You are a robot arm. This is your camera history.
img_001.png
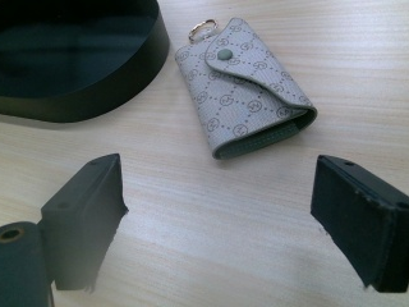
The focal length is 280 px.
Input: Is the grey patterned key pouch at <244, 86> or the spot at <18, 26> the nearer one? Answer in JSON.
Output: {"result": "grey patterned key pouch at <244, 86>"}
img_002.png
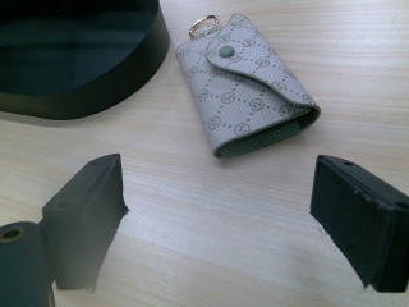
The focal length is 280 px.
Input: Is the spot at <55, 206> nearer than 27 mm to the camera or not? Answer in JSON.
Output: {"result": false}
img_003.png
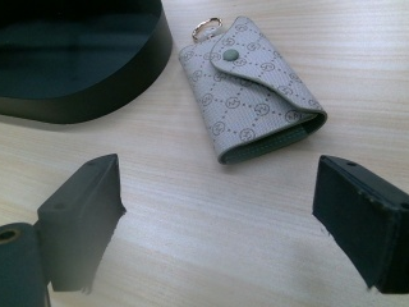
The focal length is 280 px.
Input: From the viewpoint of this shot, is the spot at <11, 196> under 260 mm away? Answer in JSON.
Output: {"result": true}
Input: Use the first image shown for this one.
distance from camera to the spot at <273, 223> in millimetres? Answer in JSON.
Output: {"result_mm": 149}
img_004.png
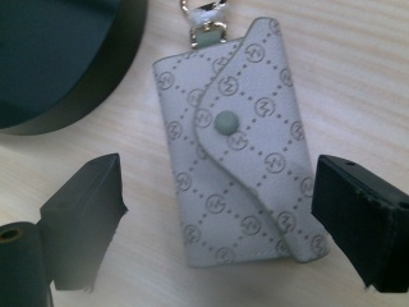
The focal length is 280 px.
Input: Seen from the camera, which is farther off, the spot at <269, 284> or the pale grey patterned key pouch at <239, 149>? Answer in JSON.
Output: {"result": "spot at <269, 284>"}
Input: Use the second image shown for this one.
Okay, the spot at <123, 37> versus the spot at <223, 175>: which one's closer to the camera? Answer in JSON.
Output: {"result": "spot at <223, 175>"}
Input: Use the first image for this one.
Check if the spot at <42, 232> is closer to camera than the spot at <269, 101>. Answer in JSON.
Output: {"result": true}
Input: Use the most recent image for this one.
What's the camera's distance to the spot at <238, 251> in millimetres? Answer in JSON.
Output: {"result_mm": 125}
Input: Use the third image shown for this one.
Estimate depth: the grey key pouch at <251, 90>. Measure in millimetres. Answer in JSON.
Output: {"result_mm": 170}
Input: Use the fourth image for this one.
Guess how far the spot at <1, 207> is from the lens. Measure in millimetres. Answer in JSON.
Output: {"result_mm": 162}
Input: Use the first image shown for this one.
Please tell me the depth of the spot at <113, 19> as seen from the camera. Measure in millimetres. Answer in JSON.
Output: {"result_mm": 297}
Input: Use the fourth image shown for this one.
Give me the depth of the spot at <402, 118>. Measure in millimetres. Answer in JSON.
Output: {"result_mm": 138}
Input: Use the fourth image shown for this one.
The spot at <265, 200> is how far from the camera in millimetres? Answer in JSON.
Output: {"result_mm": 115}
